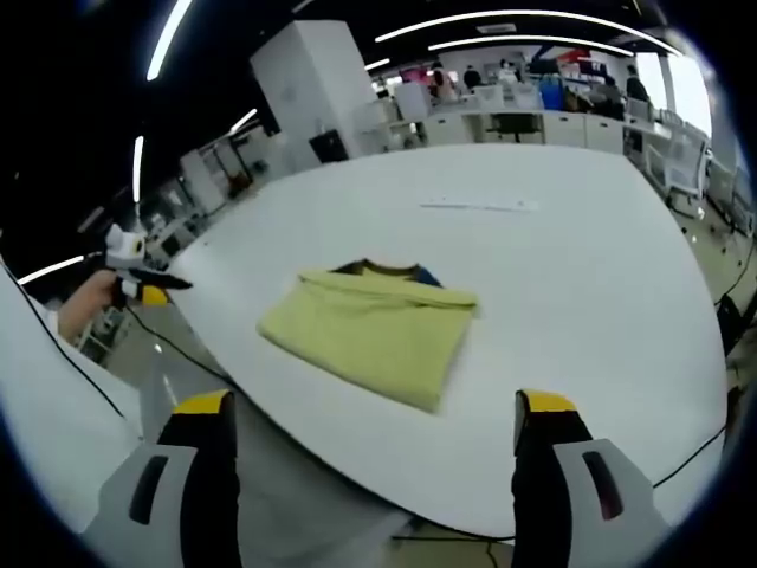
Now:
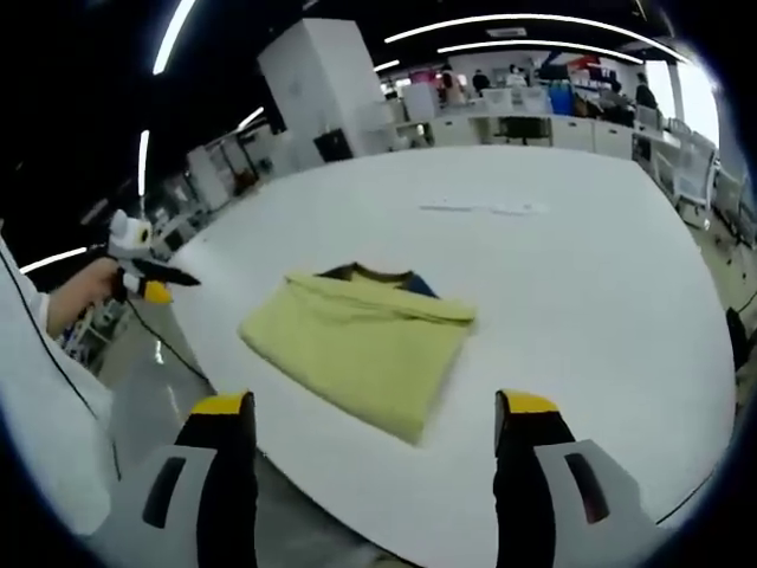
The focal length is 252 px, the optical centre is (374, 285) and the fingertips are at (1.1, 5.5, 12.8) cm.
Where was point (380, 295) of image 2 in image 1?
[391, 286]
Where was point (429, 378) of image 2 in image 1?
[441, 356]
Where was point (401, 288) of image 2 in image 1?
[410, 279]
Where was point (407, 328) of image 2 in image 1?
[417, 314]
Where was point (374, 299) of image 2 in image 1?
[386, 291]
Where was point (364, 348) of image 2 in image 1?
[381, 334]
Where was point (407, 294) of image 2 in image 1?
[416, 284]
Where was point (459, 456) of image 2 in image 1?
[472, 422]
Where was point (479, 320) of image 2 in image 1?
[481, 305]
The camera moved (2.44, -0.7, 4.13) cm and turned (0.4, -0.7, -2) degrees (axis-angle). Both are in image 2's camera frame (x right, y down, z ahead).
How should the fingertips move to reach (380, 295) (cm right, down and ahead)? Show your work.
In image 1: (391, 286)
Lens distortion: small
With the camera's turn undone = (391, 286) rotated by (-0.4, 0.7, 2) degrees = (394, 288)
Disparity in x = 394 − 380 = 14 px
Pixels from centre = 394 − 374 = 20 px
Depth = (focal length × move right − pixels from centre × move ahead) ÷ disparity = (252 × 2.44 − 20 × 4.13) ÷ 14 = (614.88 − 82.6) ÷ 14 = 532.28 ÷ 14 = 38.0 cm
Right of the camera = (x − centre x) × depth ÷ focal length = (380 − 374) × 38.0 ÷ 252 = 0.9 cm
Down from the camera = (y − centre y) × depth ÷ focal length = (295 − 285) × 38.0 ÷ 252 = 1.5 cm
Offset = (right, down, depth) − fingertips = (0.9, 1.5, 38.0) − (1.1, 5.5, 12.8) = (-0.2, -4.0, 25.2) cm
Between the fingers? no
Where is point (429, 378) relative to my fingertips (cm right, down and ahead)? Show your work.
In image 1: (441, 356)
Lens distortion: too large to triangulate
Estimated depth ≈ 25.7 cm
Right of the camera ≈ 6.1 cm
Down from the camera ≈ 10.1 cm
Offset = (right, down, depth) − fingertips = (6.1, 10.1, 25.7) − (1.1, 5.5, 12.8) = (5.0, 4.6, 12.9) cm
Between the fingers? no
